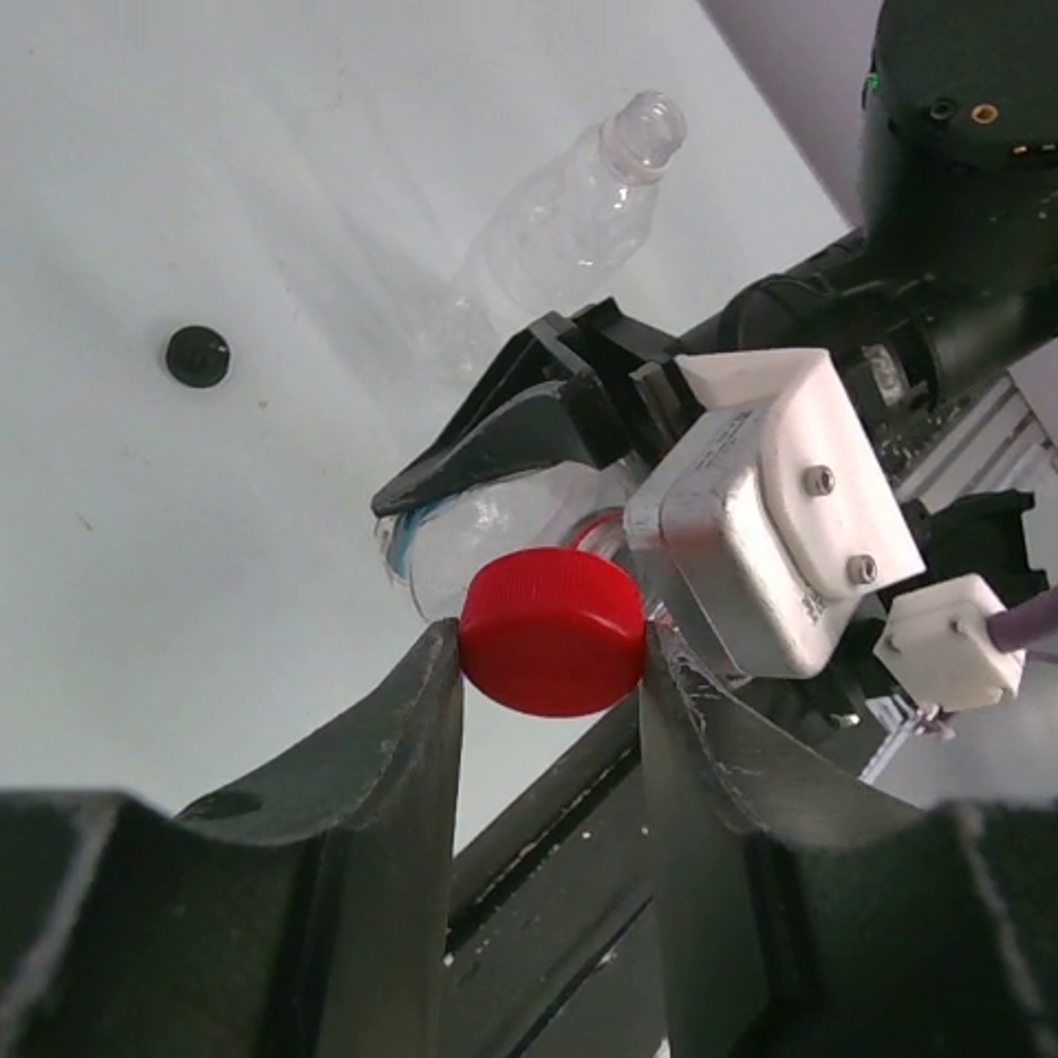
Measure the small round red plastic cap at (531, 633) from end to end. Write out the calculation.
True span: about 3.0 cm
Opposite edges: (459, 633), (642, 633)
Span in pixels = 642 - 459 = 183 px
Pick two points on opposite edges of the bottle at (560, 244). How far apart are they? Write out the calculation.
True span: about 6.0 cm
Opposite edges: (510, 194), (602, 286)
Span in pixels = sqrt((602 - 510)^2 + (286 - 194)^2) = 130 px
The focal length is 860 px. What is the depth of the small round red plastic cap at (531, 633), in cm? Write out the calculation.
Distance from the camera = focal length * true span / span in pixels = 860 * 3.0 / 183 = 14.1 cm
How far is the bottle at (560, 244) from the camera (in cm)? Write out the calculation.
Distance from the camera = focal length * true span / span in pixels = 860 * 6.0 / 130 = 39.7 cm
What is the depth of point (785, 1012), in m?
0.063
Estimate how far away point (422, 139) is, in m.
0.544
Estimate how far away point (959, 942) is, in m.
0.039
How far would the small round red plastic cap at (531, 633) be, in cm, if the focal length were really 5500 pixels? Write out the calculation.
Distance from the camera = focal length * true span / span in pixels = 5500 * 3.0 / 183 = 90.2 cm
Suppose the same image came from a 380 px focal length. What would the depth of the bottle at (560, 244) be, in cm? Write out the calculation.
Distance from the camera = focal length * true span / span in pixels = 380 * 6.0 / 130 = 17.5 cm
